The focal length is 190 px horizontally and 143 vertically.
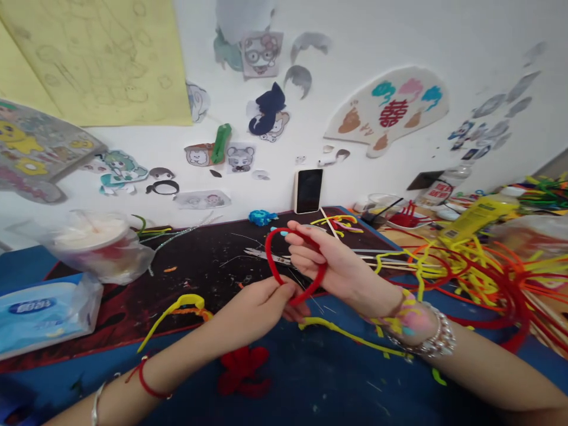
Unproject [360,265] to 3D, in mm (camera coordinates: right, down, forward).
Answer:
(75, 71, 206)

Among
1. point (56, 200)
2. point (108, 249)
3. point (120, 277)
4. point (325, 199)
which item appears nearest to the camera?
point (108, 249)

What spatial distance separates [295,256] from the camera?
0.740 ft

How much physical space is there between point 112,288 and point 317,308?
352mm

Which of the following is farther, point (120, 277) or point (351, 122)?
point (351, 122)

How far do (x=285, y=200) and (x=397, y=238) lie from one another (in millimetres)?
350

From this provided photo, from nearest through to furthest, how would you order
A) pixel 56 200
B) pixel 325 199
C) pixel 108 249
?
1. pixel 108 249
2. pixel 56 200
3. pixel 325 199

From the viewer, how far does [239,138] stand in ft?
1.26

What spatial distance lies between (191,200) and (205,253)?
0.603 feet

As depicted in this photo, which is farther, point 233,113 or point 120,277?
point 233,113

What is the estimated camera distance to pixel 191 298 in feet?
0.88

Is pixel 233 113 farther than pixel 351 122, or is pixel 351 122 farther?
pixel 351 122

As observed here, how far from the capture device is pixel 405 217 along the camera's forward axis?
637mm

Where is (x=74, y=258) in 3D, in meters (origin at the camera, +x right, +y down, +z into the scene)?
(-0.294, 0.085, 0.210)

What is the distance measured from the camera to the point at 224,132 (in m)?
0.35

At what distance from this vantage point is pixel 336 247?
0.22 m

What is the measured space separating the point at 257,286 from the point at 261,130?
386 mm

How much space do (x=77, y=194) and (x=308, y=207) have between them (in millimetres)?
599

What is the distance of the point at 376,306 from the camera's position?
0.20 meters

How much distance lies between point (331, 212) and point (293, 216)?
12.0 centimetres

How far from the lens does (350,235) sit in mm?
503

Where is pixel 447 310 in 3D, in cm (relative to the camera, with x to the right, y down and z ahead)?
(27.6, 22.5, 37.7)

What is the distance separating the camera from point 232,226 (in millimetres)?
494
